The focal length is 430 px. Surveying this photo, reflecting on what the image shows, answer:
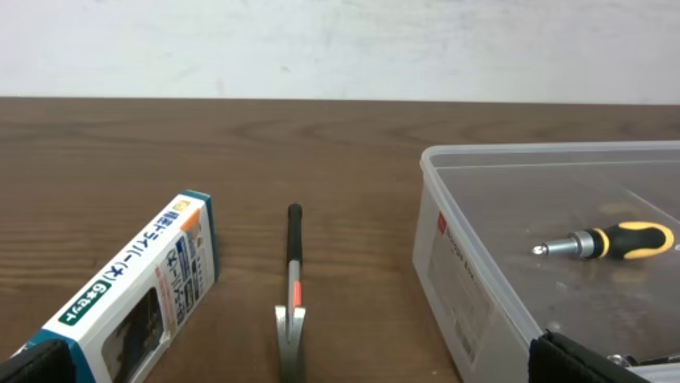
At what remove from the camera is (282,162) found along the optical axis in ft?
1.543

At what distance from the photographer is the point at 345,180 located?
450 mm

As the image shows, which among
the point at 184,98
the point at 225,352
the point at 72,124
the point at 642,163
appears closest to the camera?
the point at 225,352

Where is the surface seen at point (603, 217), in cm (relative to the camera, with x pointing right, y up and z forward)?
(22.9, -2.3, 38.2)

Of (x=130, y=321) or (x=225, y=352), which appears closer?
(x=130, y=321)

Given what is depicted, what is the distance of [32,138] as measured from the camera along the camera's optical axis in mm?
471

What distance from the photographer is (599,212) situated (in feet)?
1.238

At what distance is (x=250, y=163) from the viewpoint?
1.518 ft

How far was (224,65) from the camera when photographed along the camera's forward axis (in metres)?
0.570

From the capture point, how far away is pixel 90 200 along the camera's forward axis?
38.8cm

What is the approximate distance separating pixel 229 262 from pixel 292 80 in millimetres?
329

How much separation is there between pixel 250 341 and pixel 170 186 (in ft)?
0.675

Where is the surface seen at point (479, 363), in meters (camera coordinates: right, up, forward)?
(0.080, -0.099, 0.245)

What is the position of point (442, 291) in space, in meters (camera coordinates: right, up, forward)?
(0.069, -0.067, 0.288)

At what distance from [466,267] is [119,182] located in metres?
0.343

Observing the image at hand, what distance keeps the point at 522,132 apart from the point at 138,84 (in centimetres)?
51.7

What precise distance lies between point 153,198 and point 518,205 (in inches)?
12.83

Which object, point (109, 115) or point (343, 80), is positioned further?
point (343, 80)

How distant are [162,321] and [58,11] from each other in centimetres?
46.0

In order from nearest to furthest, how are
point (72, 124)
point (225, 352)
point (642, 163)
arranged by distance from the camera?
point (225, 352), point (642, 163), point (72, 124)

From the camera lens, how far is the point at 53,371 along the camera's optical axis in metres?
0.078

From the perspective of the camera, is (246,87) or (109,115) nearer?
(109,115)

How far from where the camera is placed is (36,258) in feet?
1.057
